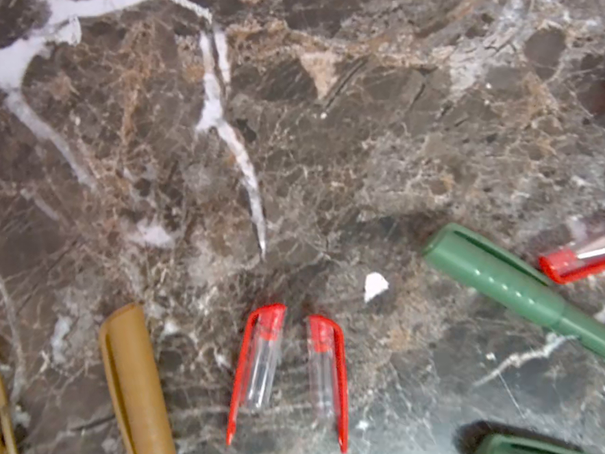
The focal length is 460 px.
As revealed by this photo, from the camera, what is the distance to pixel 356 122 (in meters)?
0.172

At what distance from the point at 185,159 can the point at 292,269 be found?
0.171ft

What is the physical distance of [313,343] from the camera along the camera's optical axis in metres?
0.166

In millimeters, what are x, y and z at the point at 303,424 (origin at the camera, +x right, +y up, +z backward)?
(0, -72, -171)

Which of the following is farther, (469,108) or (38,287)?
(469,108)

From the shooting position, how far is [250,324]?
164 millimetres

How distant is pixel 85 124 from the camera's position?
0.160m

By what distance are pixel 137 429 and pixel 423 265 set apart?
0.118 metres

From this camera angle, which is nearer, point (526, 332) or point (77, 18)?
point (77, 18)

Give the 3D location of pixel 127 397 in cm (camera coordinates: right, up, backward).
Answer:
(-6.0, -5.5, -15.2)

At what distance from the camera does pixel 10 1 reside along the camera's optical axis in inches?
6.16

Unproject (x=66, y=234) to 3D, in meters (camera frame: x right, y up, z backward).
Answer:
(-0.081, -0.003, -0.159)

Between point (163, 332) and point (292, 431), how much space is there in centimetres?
6.0

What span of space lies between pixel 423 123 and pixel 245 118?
2.56 inches

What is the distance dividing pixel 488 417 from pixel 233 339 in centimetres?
10.8

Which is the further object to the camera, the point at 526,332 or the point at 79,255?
the point at 526,332

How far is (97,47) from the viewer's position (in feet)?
0.525

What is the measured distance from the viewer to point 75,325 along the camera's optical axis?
15.9 centimetres

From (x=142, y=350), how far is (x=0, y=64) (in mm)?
98

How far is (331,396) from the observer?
6.57 inches

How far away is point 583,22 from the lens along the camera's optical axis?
18.3 cm
